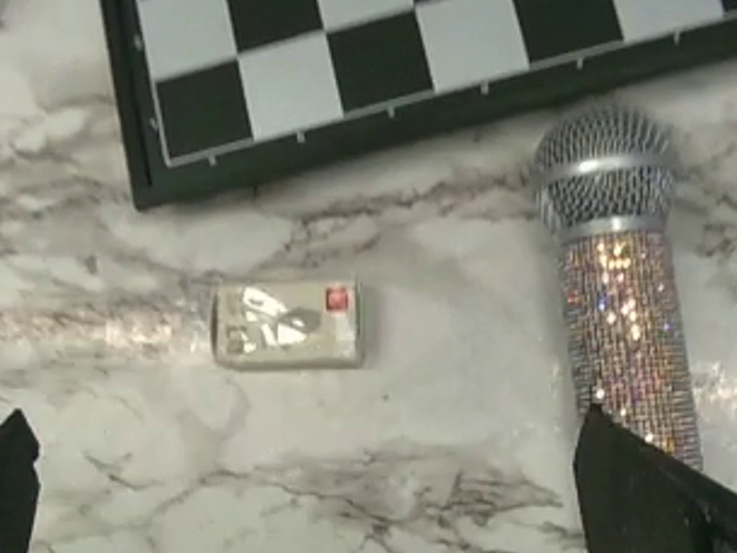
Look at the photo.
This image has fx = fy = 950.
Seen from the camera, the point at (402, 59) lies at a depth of 14.3 inches.
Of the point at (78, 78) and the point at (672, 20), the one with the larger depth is the point at (78, 78).
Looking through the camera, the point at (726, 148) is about 14.2 inches away.
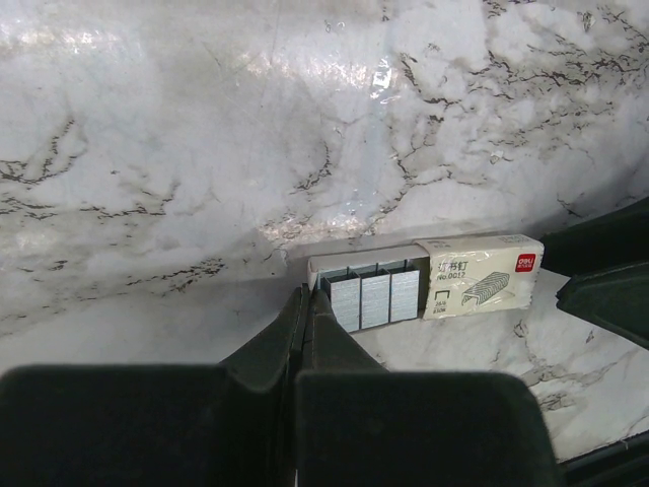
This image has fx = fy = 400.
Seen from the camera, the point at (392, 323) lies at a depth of 7.1 inches.
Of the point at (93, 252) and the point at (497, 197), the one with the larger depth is the point at (497, 197).
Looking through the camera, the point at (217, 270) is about 5.5 inches away.
